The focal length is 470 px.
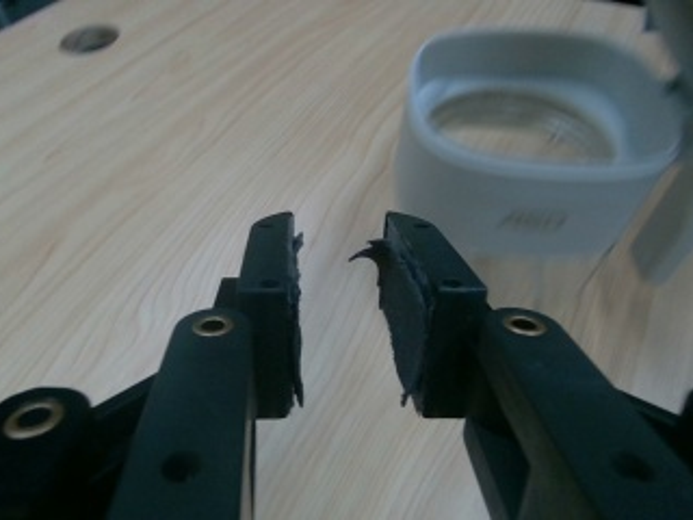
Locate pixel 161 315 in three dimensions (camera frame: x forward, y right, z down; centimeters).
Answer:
(21.5, -8.8, 2.6)

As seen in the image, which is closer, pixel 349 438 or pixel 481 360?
pixel 481 360

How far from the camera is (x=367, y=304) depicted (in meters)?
0.222

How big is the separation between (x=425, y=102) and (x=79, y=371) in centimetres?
18.2

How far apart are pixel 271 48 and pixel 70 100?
0.154 metres

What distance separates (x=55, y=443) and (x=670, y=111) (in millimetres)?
179

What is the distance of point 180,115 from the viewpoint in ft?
1.008

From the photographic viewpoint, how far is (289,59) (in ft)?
1.154

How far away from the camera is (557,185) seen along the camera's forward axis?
129 millimetres

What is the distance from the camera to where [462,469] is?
7.06 inches

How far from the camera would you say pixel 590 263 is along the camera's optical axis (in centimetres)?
24.2

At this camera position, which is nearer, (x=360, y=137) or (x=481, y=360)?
(x=481, y=360)

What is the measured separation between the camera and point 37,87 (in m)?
0.326

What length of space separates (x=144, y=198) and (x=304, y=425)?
16.0cm

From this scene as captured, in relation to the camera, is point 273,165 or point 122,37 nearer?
point 273,165

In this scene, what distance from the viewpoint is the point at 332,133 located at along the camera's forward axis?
30.0cm

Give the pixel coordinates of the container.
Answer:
(540, 163)

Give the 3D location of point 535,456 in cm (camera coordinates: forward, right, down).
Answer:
(6.0, 2.3, 2.4)
